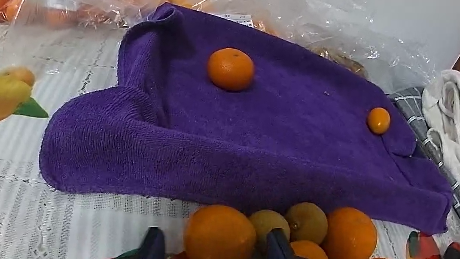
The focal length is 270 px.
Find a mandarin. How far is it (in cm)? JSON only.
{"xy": [230, 69], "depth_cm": 20.7}
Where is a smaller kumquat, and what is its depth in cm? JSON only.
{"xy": [379, 120], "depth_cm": 27.8}
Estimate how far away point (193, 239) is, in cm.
11.2
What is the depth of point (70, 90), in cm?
17.0
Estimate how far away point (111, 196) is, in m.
0.132
